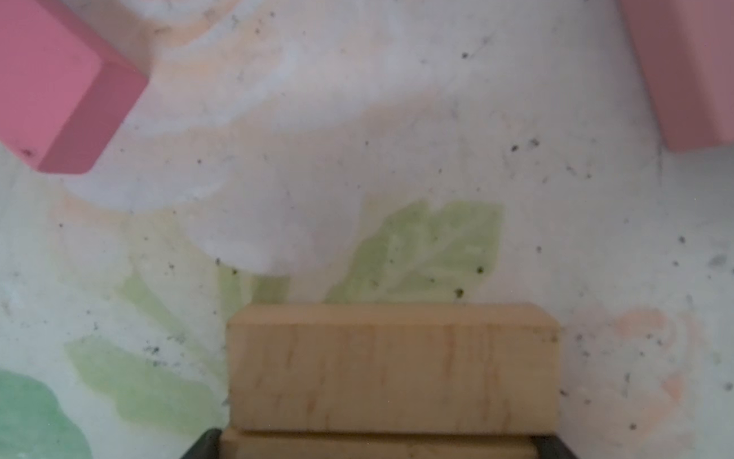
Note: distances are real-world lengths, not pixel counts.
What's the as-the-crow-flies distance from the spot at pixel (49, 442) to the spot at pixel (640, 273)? 16.5 centimeters.
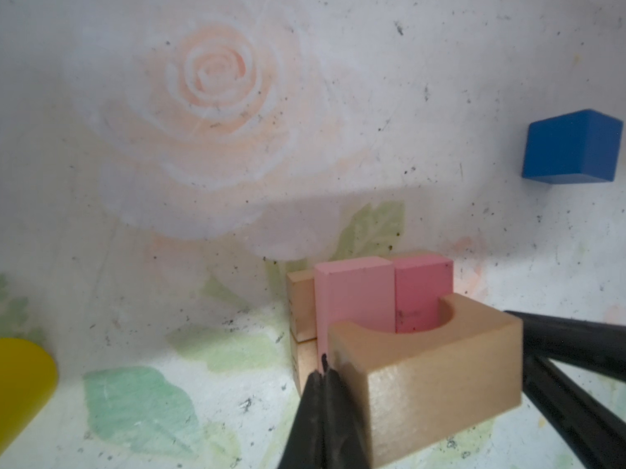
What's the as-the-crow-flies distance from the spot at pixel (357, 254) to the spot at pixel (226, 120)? 8.0 centimeters.
